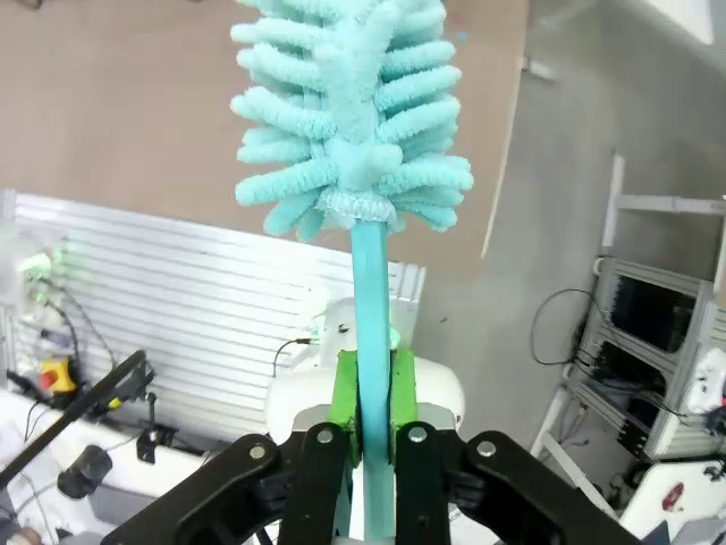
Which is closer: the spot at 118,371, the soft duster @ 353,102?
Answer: soft duster @ 353,102
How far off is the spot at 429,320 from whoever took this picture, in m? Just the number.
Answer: 1.628
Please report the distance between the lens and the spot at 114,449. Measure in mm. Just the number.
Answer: 768
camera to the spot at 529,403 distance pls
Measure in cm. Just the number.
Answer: 174.3
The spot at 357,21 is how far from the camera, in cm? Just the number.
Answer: 9.3
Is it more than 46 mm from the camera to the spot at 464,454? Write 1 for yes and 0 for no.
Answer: 1
